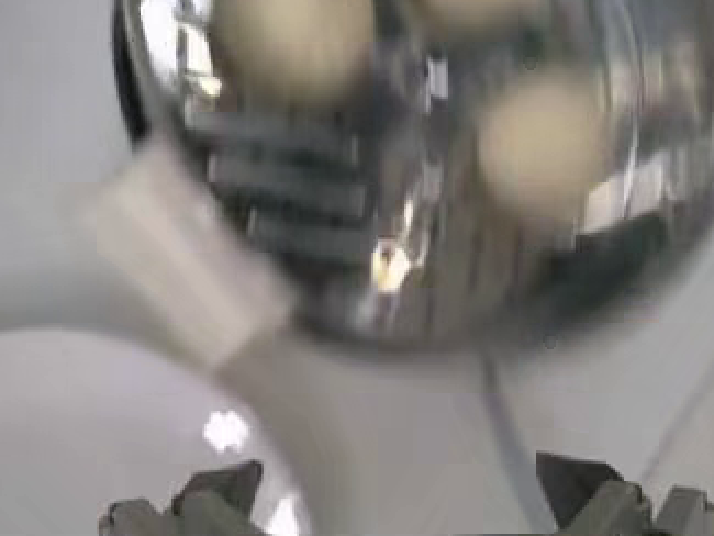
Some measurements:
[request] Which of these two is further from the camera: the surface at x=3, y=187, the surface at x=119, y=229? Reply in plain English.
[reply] Seen from the camera, of the surface at x=3, y=187 and the surface at x=119, y=229 the further one is the surface at x=3, y=187.
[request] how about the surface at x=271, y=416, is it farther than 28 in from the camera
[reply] Nope
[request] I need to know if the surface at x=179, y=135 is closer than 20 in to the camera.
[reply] Yep
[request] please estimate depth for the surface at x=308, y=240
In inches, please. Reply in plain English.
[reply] Along the camera's viewing axis, the surface at x=308, y=240 is 13.9 in out.
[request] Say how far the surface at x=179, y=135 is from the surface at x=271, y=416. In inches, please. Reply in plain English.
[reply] The vector from the surface at x=179, y=135 to the surface at x=271, y=416 has a length of 8.6 in.
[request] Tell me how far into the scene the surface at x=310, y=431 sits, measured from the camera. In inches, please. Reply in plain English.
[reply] The z-distance from the camera to the surface at x=310, y=431 is 19.3 in.
